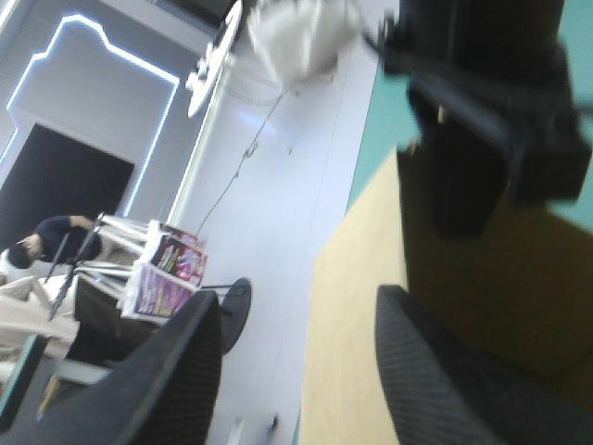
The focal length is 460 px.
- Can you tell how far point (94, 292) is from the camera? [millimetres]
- 1856 mm
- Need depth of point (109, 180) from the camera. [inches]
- 95.5 in
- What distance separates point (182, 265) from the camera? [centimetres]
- 156.0 cm
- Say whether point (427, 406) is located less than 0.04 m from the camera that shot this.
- no
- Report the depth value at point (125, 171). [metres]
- 2.467 m
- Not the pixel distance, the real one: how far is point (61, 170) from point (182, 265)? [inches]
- 46.8 in
